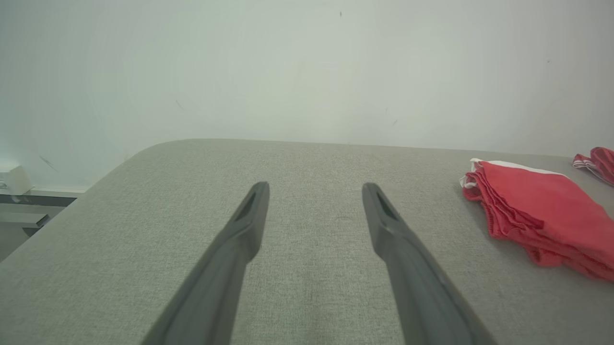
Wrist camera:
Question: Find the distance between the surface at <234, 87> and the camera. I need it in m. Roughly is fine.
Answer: 0.59

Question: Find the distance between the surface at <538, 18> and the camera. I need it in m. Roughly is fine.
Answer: 0.52

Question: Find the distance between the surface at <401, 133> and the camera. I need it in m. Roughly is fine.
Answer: 0.67

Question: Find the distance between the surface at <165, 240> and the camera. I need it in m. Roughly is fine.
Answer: 0.24

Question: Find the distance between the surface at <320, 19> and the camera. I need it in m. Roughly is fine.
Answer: 0.52

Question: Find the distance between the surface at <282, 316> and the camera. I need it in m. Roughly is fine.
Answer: 0.19

